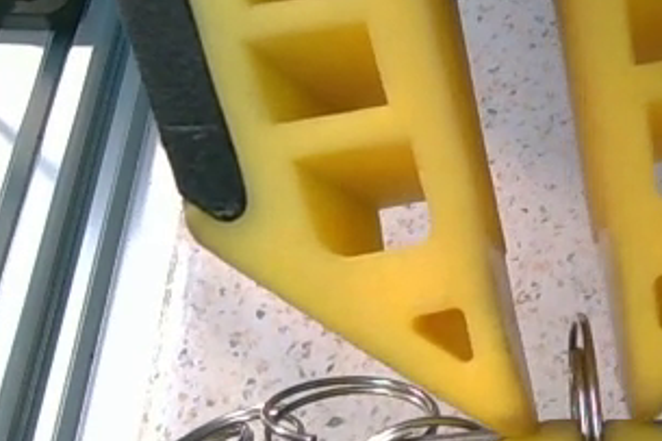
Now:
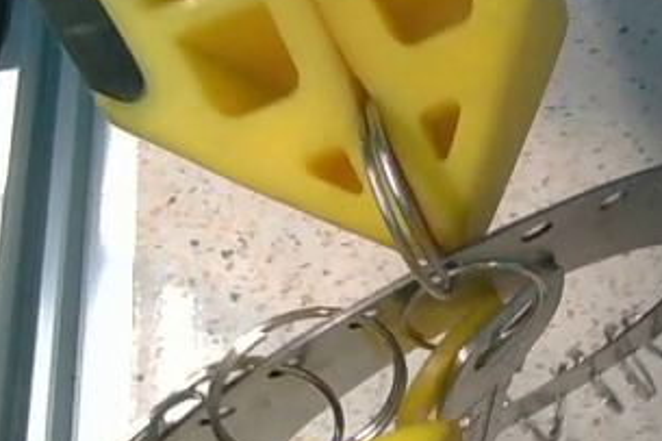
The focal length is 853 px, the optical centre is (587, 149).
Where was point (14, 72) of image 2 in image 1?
[87, 50]
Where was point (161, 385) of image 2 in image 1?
[177, 387]
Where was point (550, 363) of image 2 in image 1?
hidden
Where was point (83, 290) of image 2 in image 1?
[118, 277]
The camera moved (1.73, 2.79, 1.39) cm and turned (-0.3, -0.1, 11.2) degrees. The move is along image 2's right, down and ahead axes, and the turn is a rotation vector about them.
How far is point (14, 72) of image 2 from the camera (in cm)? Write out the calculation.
In image 1: (87, 50)
Lens distortion: too large to triangulate
Estimated depth ≈ 33.0 cm
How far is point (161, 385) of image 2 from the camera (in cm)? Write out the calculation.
In image 1: (177, 387)
Lens distortion: small
Corrected for the turn = (177, 387) rotated by (0.3, 0.1, -11.2) degrees = (233, 457)
Parallax in x = 233 − 161 = 72 px
Pixels from centre = 233 − 587 = -354 px
Depth = (focal length × move right − pixels from centre × move ahead) ÷ parallax = (853 × 1.73 − (-354) × 1.39) ÷ 72 = (1475.69 − (-492.06)) ÷ 72 = 1967.75 ÷ 72 = 27.3 cm
